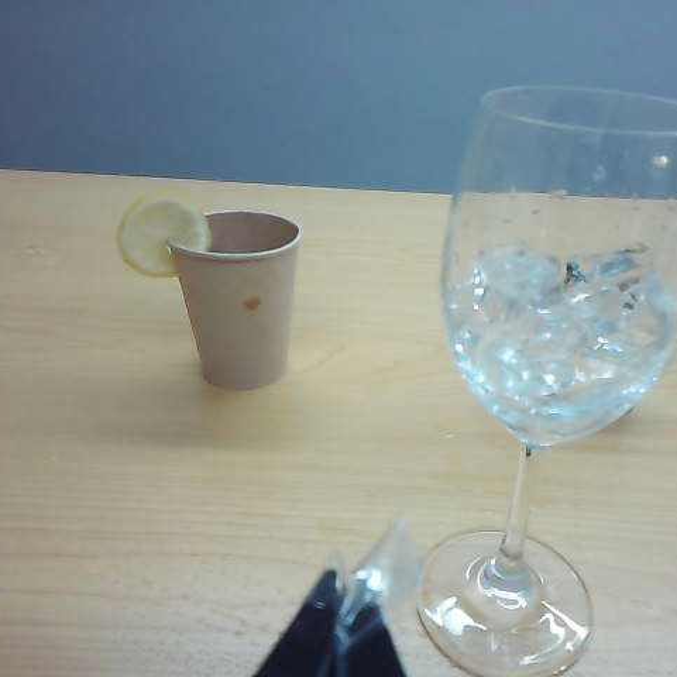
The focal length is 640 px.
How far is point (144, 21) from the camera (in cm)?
68.9
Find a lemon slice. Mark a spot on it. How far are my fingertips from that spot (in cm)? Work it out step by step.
Where the fingertips would meet: at (342, 596), depth ≈ 9.5 cm
Lemon slice: at (160, 219), depth ≈ 35.0 cm
Forward = object depth - fingertip depth = 35.0 - 9.5 = 25.5 cm
Right of the fingertips ≈ -12.4 cm
Down from the fingertips ≈ -10.4 cm
Distance = √(forward² + right² + down²) = √(25.5² + (-12.4)² + (-10.4)²) = 30.2 cm
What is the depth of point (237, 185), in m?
0.758
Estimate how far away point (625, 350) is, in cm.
18.0
